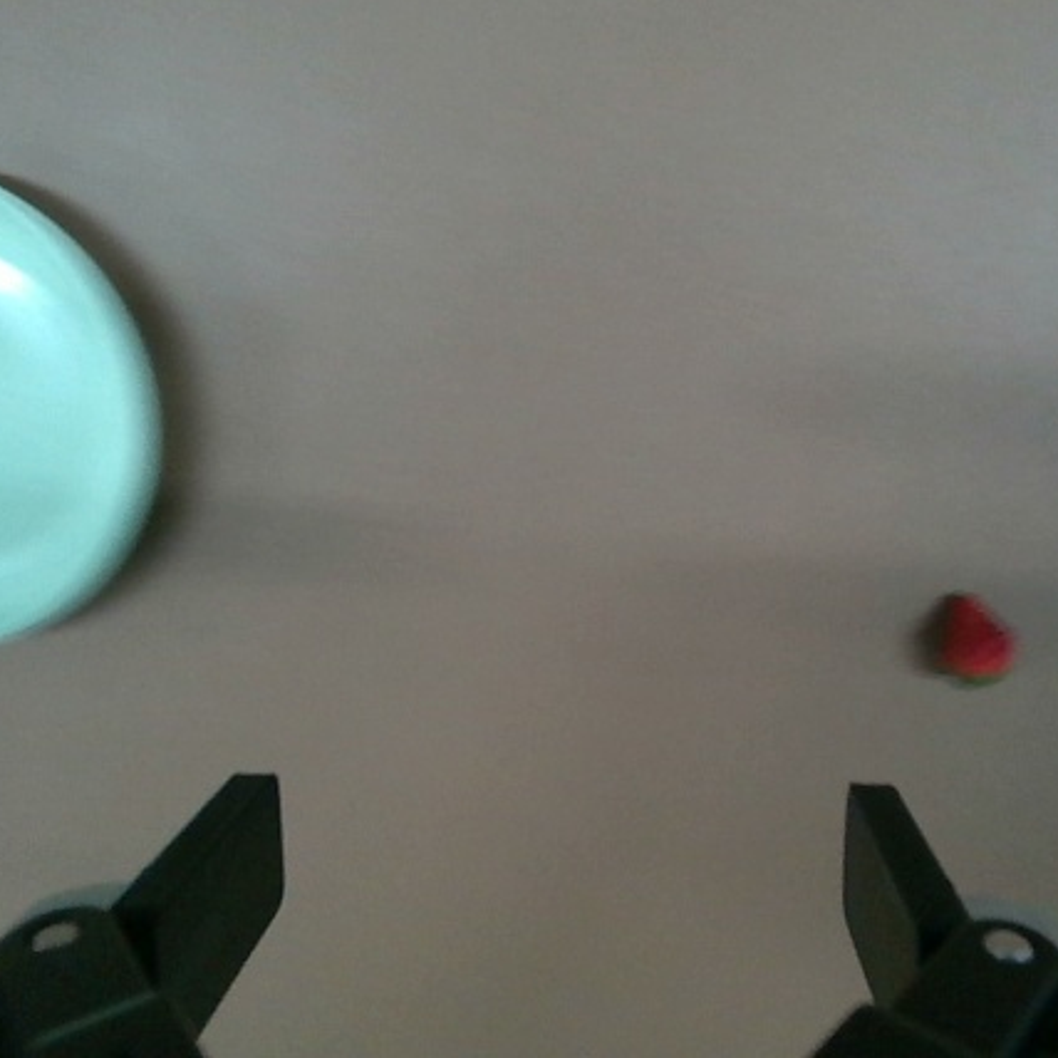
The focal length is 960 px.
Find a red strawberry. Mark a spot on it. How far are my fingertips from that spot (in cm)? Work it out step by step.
Where the fingertips would meet: pixel (564, 837), depth ≈ 16.4 cm
Red strawberry: pixel (977, 642), depth ≈ 40.8 cm
Ahead = object depth − fingertip depth = 40.8 − 16.4 = 24.4 cm
Right of the fingertips ≈ 16.0 cm
Down from the fingertips ≈ 1.0 cm
Straight-line distance = √(ahead² + right² + down²) = √(24.4² + 16.0² + 1.0²) = 29.2 cm
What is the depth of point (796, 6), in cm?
37.5
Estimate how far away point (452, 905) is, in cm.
44.8
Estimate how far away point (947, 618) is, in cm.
42.3
